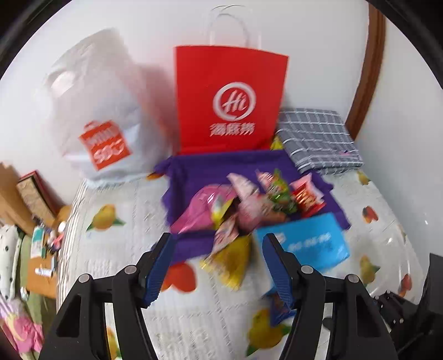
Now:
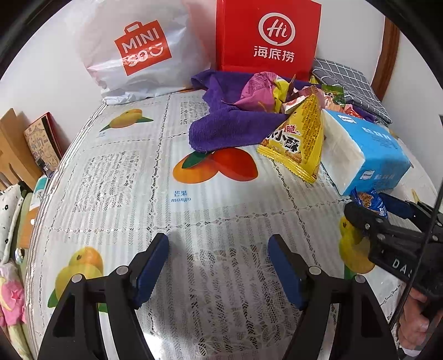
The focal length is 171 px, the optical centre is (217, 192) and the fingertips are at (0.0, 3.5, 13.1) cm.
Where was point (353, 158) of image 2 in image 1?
[267, 278]
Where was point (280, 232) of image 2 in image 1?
[205, 327]
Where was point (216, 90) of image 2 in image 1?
[172, 193]
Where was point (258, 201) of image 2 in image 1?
[193, 306]
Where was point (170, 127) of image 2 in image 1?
[138, 235]
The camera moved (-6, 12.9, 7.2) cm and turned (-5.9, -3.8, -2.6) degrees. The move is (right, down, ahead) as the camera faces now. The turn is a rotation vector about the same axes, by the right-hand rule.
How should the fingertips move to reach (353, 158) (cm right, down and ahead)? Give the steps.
Same point in image 1: (267, 278)
Lens distortion: too large to triangulate
Estimated depth ≈ 12.2 cm
Right of the camera ≈ 13.0 cm
Down from the camera ≈ -3.2 cm
From the fingertips = (right, down, depth) - fingertips = (13.0, -3.2, 12.2) - (0.0, 3.5, 13.1) = (13.0, -6.7, -0.9) cm
If I closed now, would that point be between the fingertips? no
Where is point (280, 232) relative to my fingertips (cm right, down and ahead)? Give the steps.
Same point in image 1: (205, 327)
Lens distortion: too large to triangulate
Estimated depth ≈ 12.5 cm
Right of the camera ≈ 5.0 cm
Down from the camera ≈ 3.1 cm
From the fingertips = (right, down, depth) - fingertips = (5.0, 3.1, 12.5) - (0.0, 3.5, 13.1) = (5.0, -0.4, -0.6) cm
If I closed now, would that point be between the fingertips? maybe
